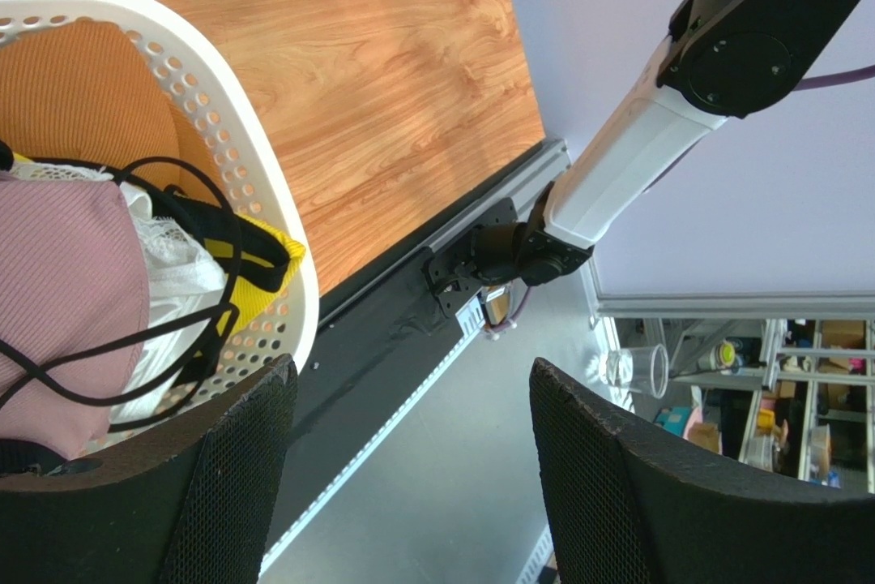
Should a rope on the bra at (10, 304) be pulled rightwards to centre it in the frame?
Options: no | yes
yes
If the gripper swept sideways toward the bra at (10, 304), which of its sides, left or right, would the gripper reach last, as seen from the camera?
Options: left | right
left
